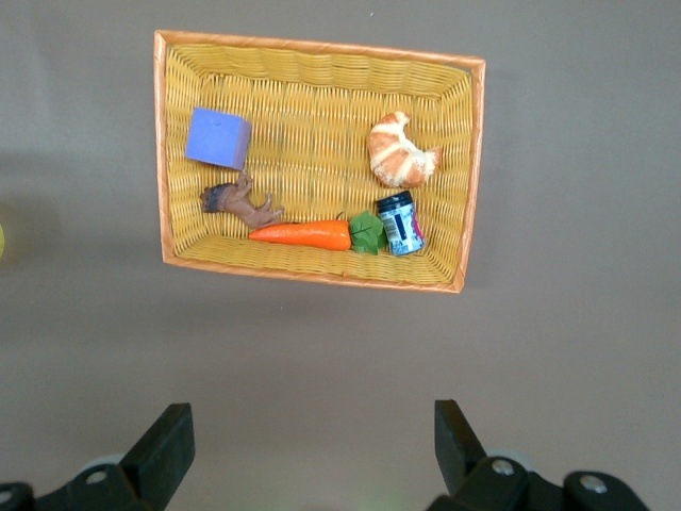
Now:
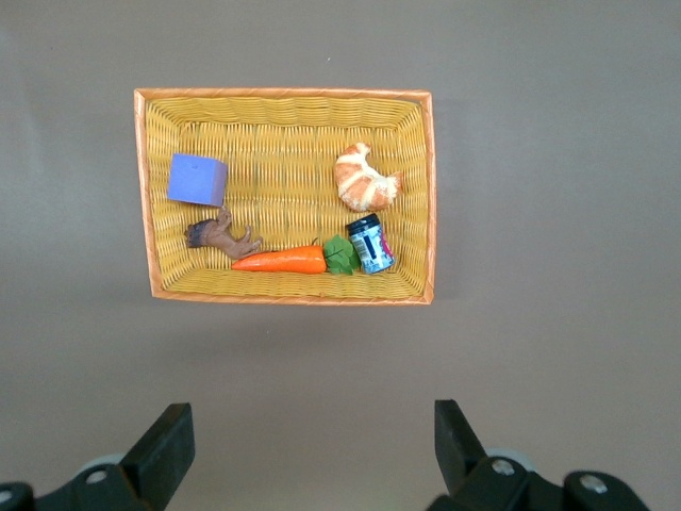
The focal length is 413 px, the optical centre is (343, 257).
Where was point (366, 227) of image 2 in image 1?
[398, 205]
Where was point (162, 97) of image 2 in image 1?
[185, 42]
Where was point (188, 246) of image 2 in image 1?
[204, 210]
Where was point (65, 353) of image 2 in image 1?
[67, 314]
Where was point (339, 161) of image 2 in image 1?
[375, 130]
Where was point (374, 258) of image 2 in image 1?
[403, 239]
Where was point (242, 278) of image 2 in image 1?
[259, 249]
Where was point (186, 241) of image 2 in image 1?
[202, 204]
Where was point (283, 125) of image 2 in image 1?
[316, 85]
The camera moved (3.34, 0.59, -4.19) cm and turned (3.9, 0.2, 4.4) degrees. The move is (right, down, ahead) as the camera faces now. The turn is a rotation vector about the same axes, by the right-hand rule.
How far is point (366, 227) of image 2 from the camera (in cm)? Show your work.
Same point in image 1: (398, 205)
Lens distortion: small
With the camera's turn undone = (398, 205) rotated by (-3.9, -0.2, -4.4) degrees = (393, 229)
Parallax in x = 393 - 366 = 27 px
Pixels from centre = 393 - 343 = 50 px
Depth = (focal length · move right - pixels from centre · move ahead) / parallax = (413 · 3.34 - 50 · (-4.19)) / 27 = (1379.42 - (-209.5)) / 27 = 1588.92 / 27 = 58.8 cm
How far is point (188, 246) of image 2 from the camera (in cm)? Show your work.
Same point in image 1: (204, 210)
Lens distortion: small
With the camera's turn undone = (204, 210) rotated by (-3.9, -0.2, -4.4) degrees = (201, 249)
Parallax in x = 201 - 188 = 13 px
Pixels from centre = 201 - 343 = -142 px
Depth = (focal length · move right - pixels from centre · move ahead) / parallax = (413 · 3.34 - (-142) · (-4.19)) / 13 = (1379.42 - 594.98) / 13 = 784.44 / 13 = 60.3 cm
